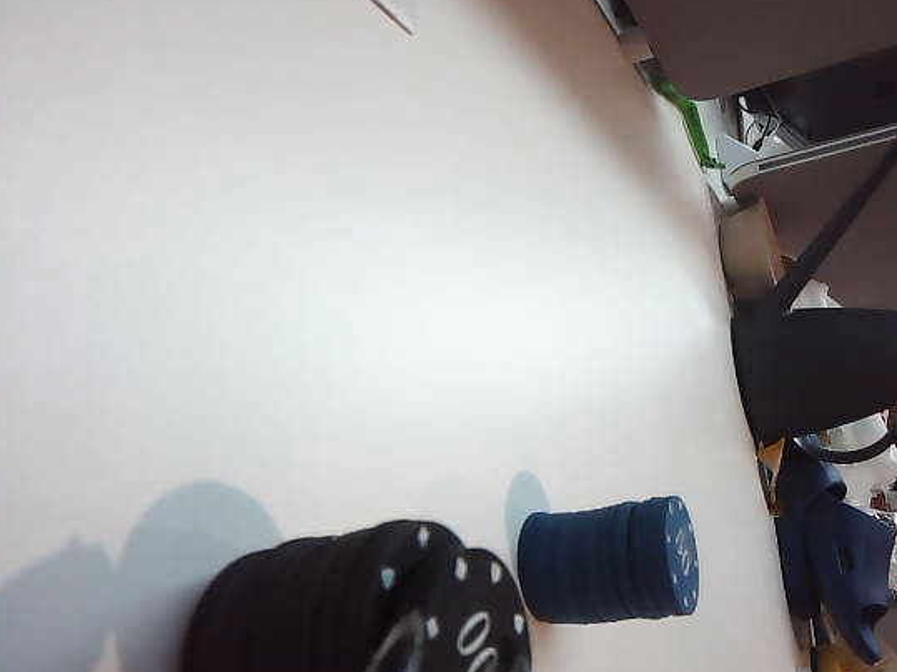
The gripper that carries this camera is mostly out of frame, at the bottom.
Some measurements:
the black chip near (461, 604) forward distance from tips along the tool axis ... 2.5cm
